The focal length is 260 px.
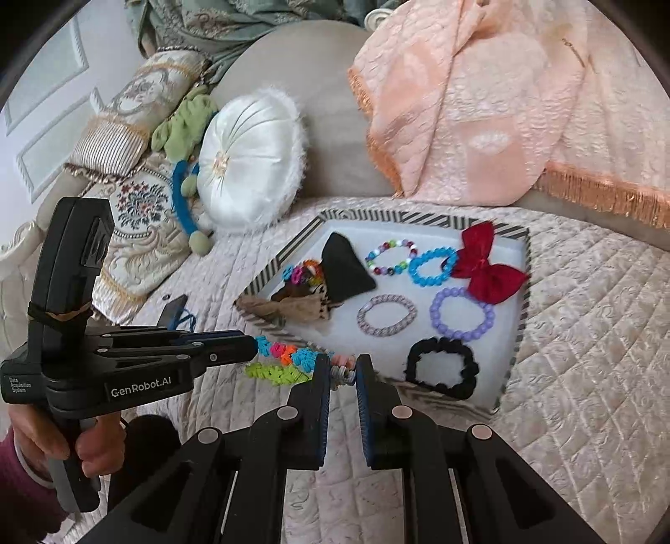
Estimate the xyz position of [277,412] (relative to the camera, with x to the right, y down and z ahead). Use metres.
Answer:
(-0.020, 0.038, 0.078)

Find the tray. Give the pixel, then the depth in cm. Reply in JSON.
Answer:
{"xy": [419, 218], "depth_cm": 33.2}

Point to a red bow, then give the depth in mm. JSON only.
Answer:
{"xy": [486, 268], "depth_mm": 237}

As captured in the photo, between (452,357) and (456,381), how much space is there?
0.079 ft

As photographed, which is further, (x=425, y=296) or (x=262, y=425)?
(x=425, y=296)

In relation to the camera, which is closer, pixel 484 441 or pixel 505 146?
pixel 484 441

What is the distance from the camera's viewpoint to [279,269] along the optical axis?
382 millimetres

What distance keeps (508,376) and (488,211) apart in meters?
0.305

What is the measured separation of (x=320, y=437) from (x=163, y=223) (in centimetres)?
75.9

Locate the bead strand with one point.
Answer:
(285, 362)

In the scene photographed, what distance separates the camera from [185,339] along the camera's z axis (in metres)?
0.160

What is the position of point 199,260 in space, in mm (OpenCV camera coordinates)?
(-362, -97, 605)

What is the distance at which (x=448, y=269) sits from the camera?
270 millimetres

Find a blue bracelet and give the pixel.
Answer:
[431,268]

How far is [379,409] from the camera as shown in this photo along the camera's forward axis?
0.269ft

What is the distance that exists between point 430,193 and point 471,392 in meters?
0.355

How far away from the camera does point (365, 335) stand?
0.266m

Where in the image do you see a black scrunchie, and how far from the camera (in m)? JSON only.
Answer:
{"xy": [442, 368], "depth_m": 0.210}

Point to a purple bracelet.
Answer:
[461,314]

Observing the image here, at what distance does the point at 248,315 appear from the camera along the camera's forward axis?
1.030 ft

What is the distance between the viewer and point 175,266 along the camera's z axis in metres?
0.627

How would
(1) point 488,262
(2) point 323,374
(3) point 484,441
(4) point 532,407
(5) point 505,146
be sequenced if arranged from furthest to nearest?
(5) point 505,146 → (1) point 488,262 → (4) point 532,407 → (2) point 323,374 → (3) point 484,441

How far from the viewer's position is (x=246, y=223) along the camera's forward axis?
0.542 meters
